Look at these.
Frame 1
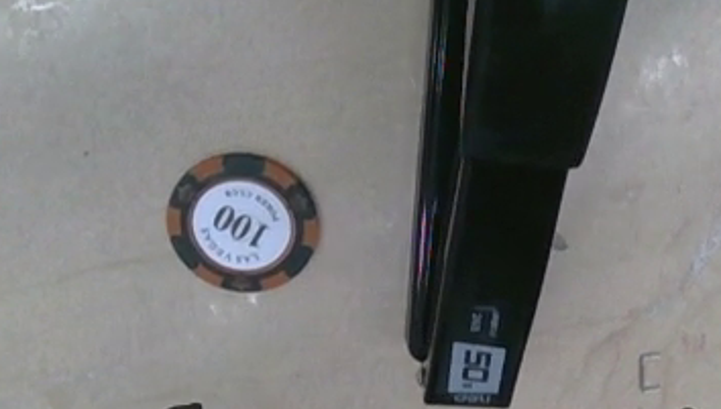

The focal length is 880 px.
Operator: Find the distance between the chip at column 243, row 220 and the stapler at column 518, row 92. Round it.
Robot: 10 cm.
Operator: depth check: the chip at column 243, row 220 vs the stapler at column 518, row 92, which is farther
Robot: The chip.
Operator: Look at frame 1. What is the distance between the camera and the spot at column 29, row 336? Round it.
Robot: 26 cm.
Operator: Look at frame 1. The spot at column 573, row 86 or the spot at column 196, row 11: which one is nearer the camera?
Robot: The spot at column 573, row 86.
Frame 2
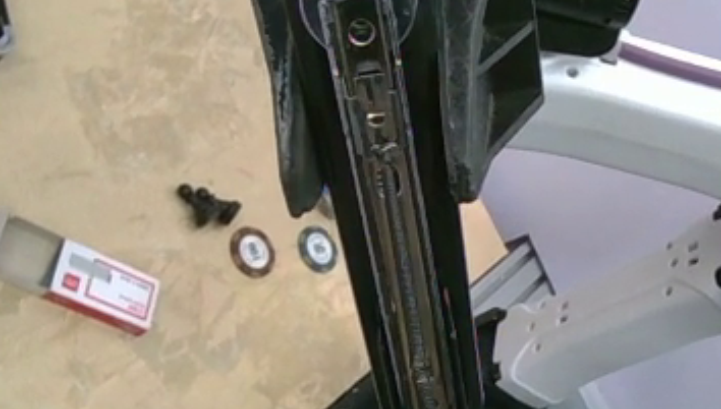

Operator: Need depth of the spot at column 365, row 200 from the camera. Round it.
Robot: 18 cm.
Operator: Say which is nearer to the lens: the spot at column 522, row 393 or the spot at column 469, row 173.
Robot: The spot at column 469, row 173.
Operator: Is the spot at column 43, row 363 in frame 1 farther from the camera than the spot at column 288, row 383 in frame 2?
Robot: Nope.
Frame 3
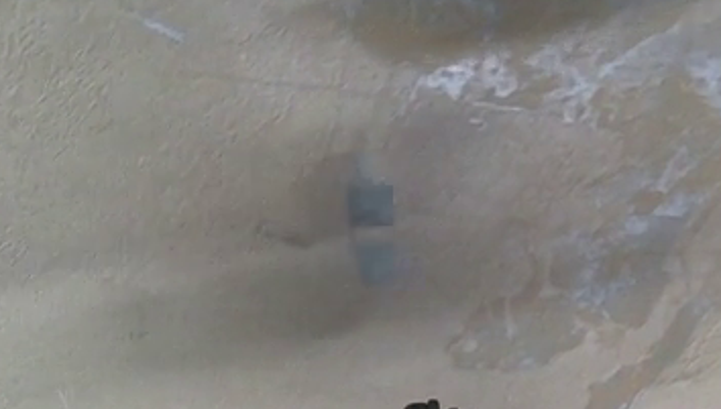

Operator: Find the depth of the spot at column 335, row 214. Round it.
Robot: 17 cm.
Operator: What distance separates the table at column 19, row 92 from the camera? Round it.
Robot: 14 cm.
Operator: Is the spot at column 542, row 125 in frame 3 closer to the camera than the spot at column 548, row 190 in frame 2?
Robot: Yep.
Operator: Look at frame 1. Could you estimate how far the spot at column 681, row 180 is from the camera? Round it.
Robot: 23 cm.
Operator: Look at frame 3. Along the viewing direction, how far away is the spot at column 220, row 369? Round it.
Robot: 18 cm.
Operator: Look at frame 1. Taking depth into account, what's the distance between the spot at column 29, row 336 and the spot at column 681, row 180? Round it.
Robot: 19 cm.
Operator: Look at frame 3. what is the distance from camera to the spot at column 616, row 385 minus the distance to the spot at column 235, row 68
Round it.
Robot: 8 cm.
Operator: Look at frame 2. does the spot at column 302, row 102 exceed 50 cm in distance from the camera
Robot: Nope.
